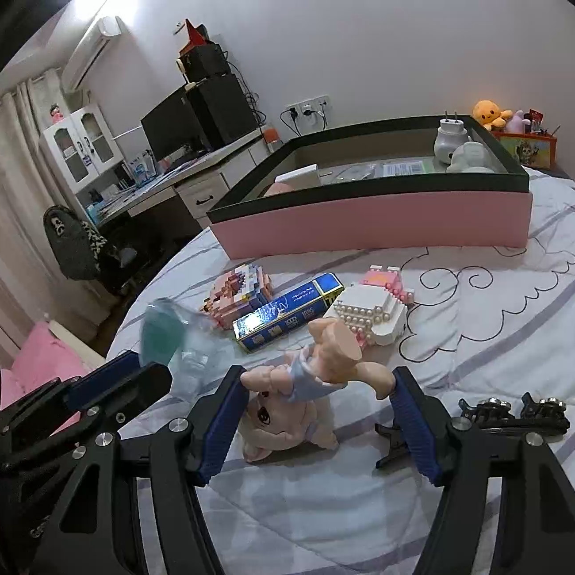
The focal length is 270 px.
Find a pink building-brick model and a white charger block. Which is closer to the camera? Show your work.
Pink building-brick model: pixel (373, 306), depth ≈ 13.4 cm
White charger block: pixel (301, 178), depth ≈ 26.3 cm
Compare the depths: 13.4 < 26.3
Answer: pink building-brick model
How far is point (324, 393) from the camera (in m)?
0.095
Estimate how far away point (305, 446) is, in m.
0.116
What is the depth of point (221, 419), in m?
0.078
